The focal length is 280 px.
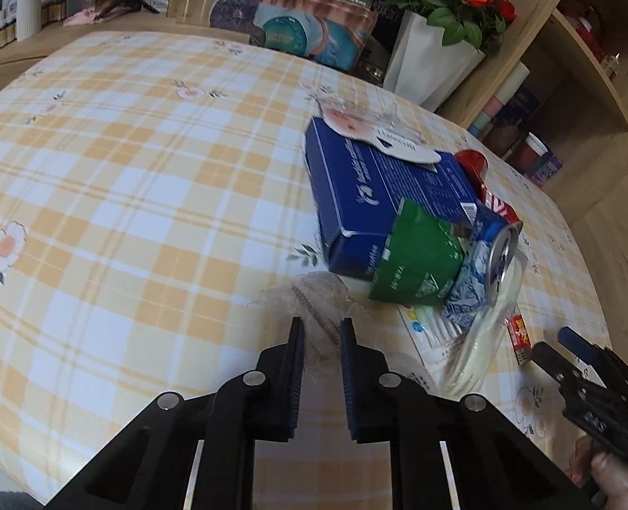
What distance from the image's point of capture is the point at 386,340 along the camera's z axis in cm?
16.6

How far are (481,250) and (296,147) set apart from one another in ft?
0.58

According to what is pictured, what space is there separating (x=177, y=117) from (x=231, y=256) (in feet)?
0.50

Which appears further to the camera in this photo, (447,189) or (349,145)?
(447,189)

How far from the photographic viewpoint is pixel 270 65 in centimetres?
33.2

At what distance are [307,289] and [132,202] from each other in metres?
0.13

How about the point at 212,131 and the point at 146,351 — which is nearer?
the point at 146,351

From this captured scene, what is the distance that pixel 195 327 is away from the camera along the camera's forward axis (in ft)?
0.43

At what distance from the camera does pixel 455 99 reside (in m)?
0.47

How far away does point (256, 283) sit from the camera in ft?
0.52

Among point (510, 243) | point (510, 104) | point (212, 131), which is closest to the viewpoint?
point (510, 243)

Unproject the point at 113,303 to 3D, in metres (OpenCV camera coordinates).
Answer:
(-0.106, 0.026, 0.121)

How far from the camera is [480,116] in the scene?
0.46 metres

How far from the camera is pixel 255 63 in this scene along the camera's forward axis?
323mm

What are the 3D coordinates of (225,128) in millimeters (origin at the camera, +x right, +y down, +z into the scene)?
(-78, -110, 222)

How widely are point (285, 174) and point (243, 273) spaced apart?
94 mm

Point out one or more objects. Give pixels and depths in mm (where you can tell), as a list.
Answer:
- blue can (492, 255): 131 mm
- bench (92, 186): 148 mm
- green packet (419, 260): 141 mm
- blue carton (368, 195): 168 mm
- crinkled clear wrapper (318, 296)

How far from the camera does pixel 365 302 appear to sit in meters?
0.17
